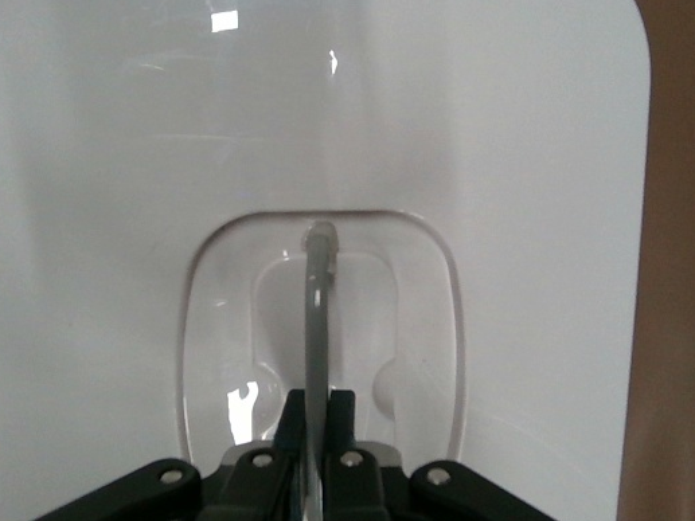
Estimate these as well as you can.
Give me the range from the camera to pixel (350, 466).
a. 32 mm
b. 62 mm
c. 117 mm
c
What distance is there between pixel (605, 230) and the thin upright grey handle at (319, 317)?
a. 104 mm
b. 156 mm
a
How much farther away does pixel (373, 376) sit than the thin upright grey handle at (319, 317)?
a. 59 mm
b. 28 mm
b
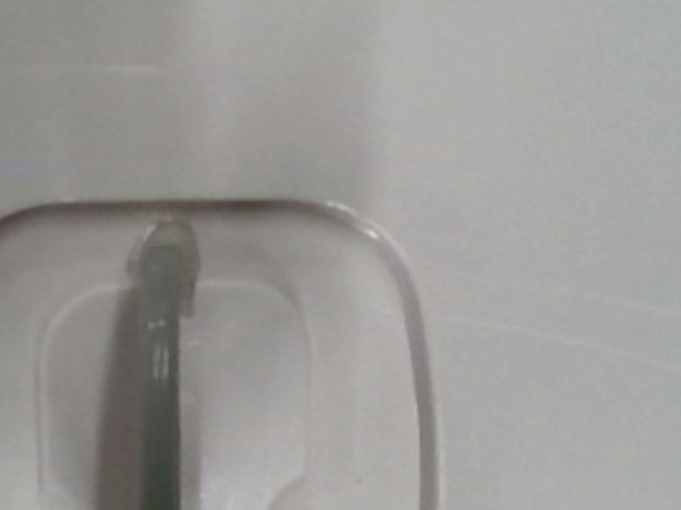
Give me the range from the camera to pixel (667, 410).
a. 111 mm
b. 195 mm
b
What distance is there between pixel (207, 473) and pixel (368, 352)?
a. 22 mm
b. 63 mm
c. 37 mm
c
